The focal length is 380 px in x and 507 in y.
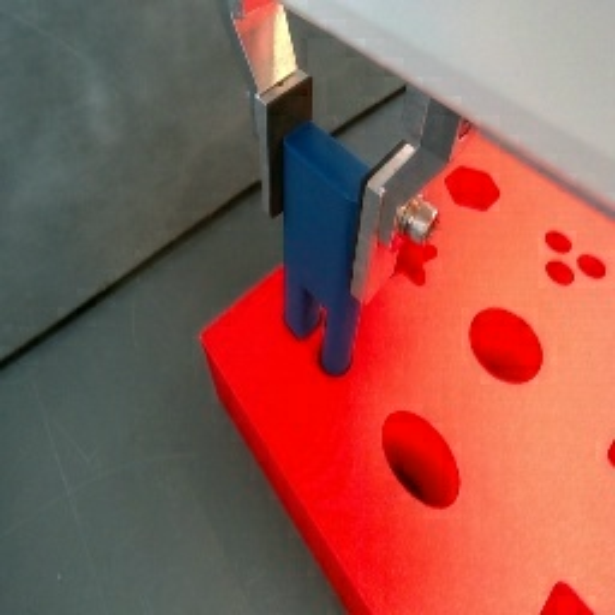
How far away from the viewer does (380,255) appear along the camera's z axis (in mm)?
127

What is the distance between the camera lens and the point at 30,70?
0.250 meters

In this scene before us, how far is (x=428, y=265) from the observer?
21.6 cm

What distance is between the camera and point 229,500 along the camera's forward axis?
204mm

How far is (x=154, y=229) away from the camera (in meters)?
0.290

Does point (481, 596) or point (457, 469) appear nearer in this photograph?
point (481, 596)

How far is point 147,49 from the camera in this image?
0.282m

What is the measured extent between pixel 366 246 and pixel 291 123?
4.5 cm

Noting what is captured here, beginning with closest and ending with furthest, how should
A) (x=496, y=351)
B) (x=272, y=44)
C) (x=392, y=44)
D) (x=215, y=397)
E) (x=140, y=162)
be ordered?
1. (x=392, y=44)
2. (x=272, y=44)
3. (x=496, y=351)
4. (x=215, y=397)
5. (x=140, y=162)

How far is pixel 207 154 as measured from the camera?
307 mm

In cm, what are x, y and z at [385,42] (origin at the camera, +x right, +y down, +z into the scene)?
(1.7, -4.1, 7.5)

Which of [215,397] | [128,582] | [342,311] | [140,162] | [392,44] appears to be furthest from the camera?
[140,162]

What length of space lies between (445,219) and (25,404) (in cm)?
27.9

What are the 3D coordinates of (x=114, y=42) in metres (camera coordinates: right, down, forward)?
(-0.136, -0.147, 0.272)

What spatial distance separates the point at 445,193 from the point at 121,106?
23.6cm

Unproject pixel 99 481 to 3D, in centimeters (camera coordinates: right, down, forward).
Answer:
(-11.4, 7.3, 21.1)

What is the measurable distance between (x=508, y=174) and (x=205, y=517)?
0.824 feet

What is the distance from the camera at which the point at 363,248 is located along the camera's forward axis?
0.124 meters

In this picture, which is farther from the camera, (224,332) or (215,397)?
(215,397)

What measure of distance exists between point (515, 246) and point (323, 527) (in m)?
0.167

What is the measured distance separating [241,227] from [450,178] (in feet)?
0.528

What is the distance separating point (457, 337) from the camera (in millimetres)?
191

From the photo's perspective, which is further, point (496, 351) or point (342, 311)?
point (496, 351)
